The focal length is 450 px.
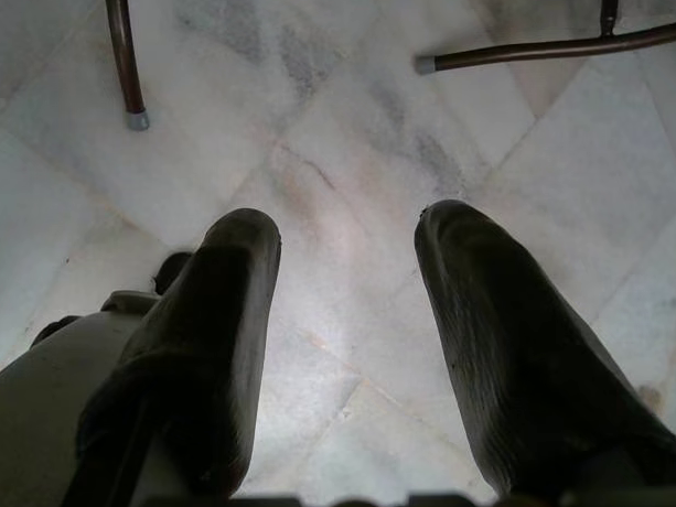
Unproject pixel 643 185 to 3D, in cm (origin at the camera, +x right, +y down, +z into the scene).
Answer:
(57.0, -12.6, 83.9)

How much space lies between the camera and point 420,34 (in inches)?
26.67

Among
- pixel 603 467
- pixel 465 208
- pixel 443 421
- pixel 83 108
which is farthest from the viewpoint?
pixel 443 421

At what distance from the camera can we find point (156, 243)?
1.997 ft

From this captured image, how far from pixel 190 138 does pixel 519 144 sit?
1.719 feet

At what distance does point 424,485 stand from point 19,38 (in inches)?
34.56

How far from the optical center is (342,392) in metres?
0.69

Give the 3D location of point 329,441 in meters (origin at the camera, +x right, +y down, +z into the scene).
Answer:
(-0.015, 0.294, 0.698)

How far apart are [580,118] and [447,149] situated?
27.3 centimetres

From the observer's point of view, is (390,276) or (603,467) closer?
(603,467)

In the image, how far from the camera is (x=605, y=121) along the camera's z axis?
31.68 inches

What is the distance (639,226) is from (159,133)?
33.41 inches

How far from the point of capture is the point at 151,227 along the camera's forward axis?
1.989 ft

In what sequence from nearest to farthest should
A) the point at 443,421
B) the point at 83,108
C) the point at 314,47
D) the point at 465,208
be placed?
the point at 465,208 < the point at 83,108 < the point at 314,47 < the point at 443,421

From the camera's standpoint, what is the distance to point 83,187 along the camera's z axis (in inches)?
22.97

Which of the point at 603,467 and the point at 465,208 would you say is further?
the point at 465,208

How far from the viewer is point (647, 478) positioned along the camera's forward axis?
0.06 m

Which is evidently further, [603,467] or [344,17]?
[344,17]

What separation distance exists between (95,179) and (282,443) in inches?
18.26

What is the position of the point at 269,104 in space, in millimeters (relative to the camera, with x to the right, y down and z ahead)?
(-98, -212, 634)

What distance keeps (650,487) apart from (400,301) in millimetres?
647

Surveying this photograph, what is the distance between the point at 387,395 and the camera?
0.71 m

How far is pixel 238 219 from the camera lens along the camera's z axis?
8.7 centimetres
